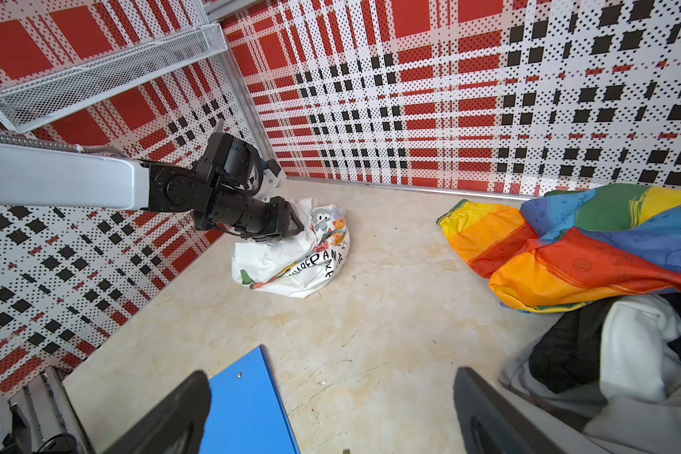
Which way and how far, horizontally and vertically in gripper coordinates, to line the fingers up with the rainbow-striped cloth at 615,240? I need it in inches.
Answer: 11.0 in to the right / 1.4 in down
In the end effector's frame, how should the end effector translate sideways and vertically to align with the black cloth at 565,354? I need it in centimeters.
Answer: 24.9 cm to the right / 15.0 cm down
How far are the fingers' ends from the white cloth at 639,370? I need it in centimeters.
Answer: 31.5 cm
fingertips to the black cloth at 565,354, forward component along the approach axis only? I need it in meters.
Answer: 0.138 m
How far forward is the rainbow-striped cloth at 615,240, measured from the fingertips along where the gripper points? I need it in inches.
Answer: 6.6 in
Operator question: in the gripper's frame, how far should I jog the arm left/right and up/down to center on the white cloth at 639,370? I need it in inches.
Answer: 10.8 in to the right / 4.8 in down
